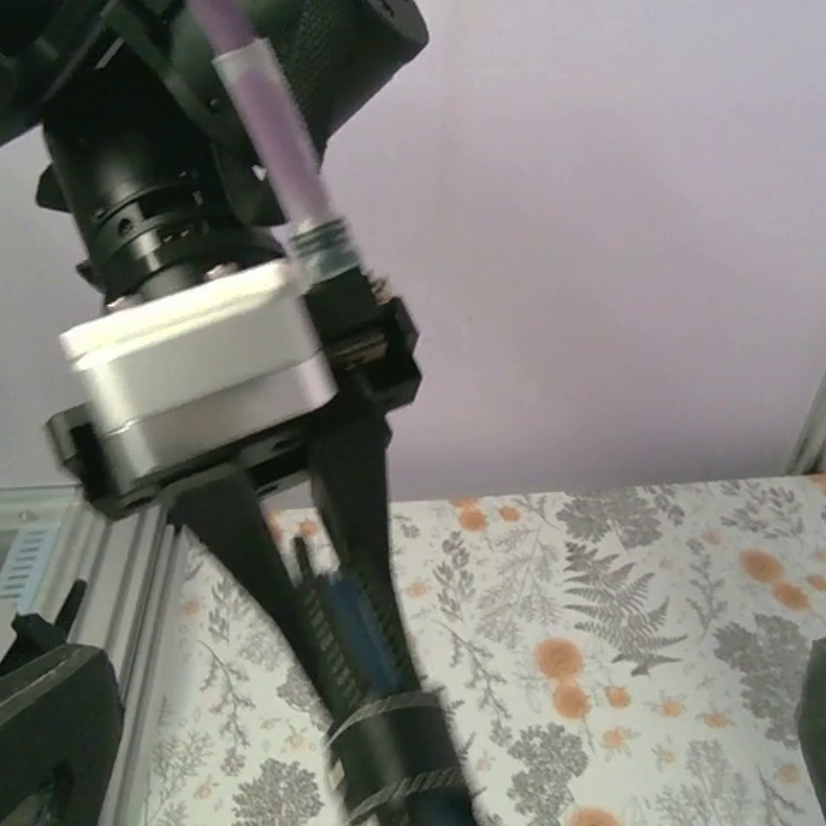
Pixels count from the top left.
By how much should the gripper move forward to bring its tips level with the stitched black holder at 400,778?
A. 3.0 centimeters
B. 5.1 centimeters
A
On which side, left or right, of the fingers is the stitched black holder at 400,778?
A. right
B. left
B
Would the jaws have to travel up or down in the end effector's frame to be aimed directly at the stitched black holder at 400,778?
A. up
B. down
B
